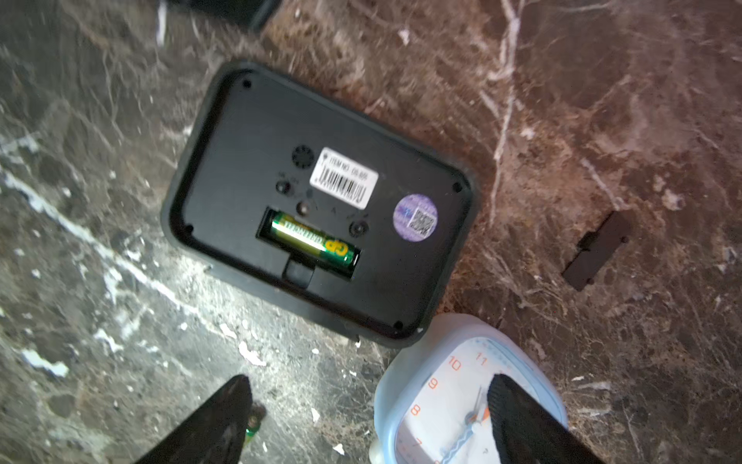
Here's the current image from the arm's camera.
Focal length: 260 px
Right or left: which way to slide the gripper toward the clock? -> Right
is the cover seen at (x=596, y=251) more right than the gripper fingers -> Yes
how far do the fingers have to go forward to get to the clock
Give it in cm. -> 3.3 centimeters
